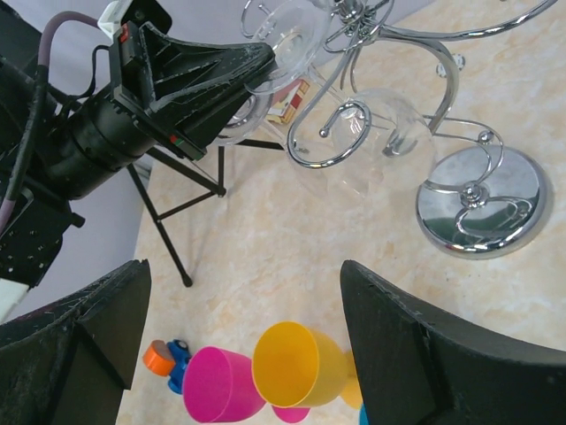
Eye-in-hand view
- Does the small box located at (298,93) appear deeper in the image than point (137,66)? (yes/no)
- Yes
